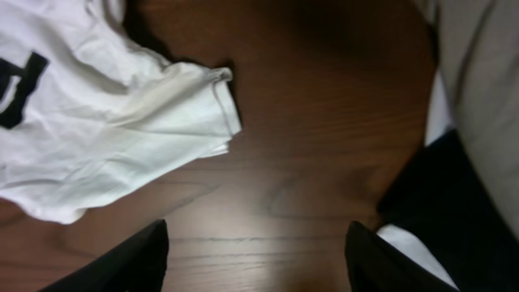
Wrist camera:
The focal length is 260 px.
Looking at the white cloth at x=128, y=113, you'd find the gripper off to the right in this shot.
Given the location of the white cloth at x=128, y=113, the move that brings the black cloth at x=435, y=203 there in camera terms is 11.6 inches left, 3.4 inches up and 0.9 inches forward.
